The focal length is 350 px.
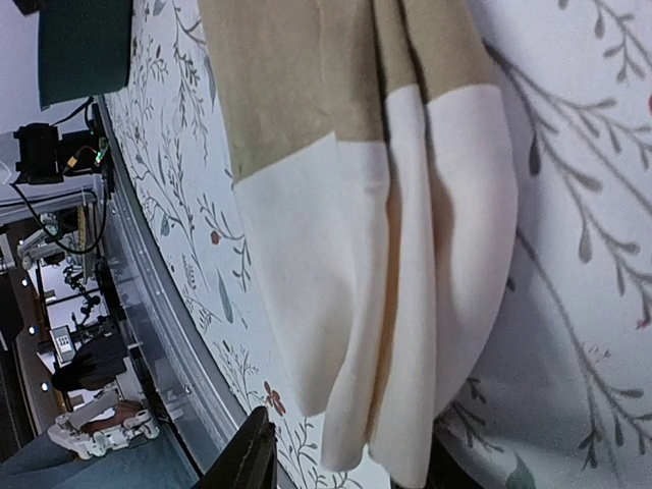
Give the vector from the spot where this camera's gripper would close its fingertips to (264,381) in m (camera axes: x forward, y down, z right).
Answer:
(0.071, 0.018, -0.033)

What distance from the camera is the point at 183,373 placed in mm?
312

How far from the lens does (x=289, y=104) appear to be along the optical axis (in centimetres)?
8.6

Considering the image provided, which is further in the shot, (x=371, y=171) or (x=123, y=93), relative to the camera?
(x=123, y=93)

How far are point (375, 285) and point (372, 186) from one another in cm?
2.0

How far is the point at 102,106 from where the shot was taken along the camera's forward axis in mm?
417

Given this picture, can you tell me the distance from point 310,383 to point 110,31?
312 mm

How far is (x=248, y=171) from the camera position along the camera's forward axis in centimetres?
10.2

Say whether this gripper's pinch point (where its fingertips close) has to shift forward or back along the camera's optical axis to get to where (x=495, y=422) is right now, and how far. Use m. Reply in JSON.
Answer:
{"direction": "back", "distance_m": 0.024}

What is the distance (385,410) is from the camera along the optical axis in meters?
0.071

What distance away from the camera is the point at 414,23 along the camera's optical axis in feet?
0.177

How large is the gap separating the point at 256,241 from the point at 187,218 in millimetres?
105

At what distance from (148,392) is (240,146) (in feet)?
3.253

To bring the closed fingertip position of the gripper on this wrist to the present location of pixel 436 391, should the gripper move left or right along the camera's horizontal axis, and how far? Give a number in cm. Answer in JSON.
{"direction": "right", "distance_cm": 2.3}

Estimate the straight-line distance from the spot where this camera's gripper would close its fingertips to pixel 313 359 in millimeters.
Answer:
20

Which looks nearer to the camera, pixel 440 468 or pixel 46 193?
pixel 440 468

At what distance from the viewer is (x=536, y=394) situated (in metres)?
0.060

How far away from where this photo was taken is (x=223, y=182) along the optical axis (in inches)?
5.67

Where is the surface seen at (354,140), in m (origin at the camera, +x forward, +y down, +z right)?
(0.064, -0.020, 0.005)

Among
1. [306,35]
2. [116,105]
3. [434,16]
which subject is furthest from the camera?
[116,105]

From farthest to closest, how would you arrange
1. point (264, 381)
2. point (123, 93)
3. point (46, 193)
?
point (46, 193)
point (123, 93)
point (264, 381)

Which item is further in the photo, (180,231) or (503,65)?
(180,231)

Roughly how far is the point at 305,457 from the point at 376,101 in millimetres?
168

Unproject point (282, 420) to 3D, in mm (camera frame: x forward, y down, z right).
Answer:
(162, 91, -23)

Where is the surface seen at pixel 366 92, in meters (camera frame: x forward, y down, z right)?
(0.062, -0.029, 0.007)

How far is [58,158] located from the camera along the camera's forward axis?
39.4cm

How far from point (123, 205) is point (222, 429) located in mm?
286
